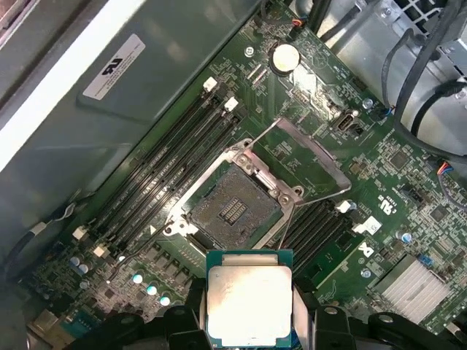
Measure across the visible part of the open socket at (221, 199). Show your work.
Physical size ≈ 7.0 cm
Edge pixels: (199, 178), (261, 237)
Size in the image = sqrt((261 - 199)^2 + (237 - 178)^2) = 86 px
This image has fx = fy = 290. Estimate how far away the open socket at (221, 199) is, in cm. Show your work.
Distance = focal length * physical size / size in the image = 290 * 7.0 / 86 = 23.6 cm
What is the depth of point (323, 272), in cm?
21.7
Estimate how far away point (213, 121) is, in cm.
22.3
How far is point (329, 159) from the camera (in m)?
0.23
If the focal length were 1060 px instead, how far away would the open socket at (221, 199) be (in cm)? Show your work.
Distance = focal length * physical size / size in the image = 1060 * 7.0 / 86 = 86.3 cm
